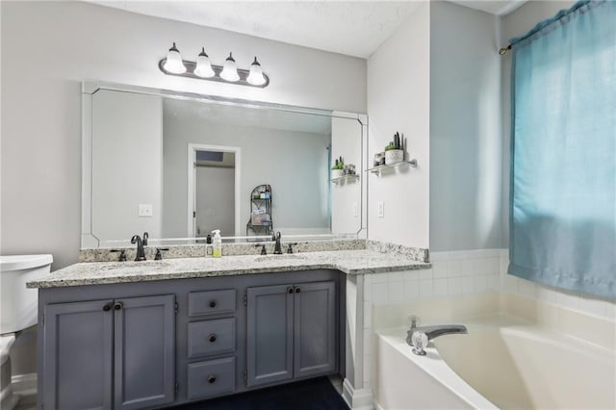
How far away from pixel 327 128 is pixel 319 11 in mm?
851

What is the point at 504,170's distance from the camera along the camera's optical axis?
2023 mm

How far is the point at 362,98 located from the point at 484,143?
3.54 ft

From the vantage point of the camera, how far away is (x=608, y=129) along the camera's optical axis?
142cm

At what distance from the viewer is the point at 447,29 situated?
1903 millimetres

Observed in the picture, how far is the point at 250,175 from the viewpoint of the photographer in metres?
2.29

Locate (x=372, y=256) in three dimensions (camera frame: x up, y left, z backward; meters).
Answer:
(-0.38, -0.47, -2.14)

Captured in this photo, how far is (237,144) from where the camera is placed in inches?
88.6

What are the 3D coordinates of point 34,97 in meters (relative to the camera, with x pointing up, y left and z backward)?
(0.67, 1.70, -1.80)

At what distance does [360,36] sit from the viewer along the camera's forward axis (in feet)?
7.43

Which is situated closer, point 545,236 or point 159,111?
point 545,236

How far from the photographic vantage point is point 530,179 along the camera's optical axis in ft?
5.89

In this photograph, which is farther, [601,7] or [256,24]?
[256,24]

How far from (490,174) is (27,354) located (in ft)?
10.5

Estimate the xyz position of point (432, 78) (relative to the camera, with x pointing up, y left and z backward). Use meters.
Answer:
(0.81, -0.80, -1.86)

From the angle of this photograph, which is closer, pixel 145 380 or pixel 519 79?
pixel 145 380

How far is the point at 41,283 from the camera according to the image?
4.42 ft

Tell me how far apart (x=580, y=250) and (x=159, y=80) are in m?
2.78

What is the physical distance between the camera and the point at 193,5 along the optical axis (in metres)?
1.92

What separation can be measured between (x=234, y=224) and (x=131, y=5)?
1.63 m

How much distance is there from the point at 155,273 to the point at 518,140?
231 cm
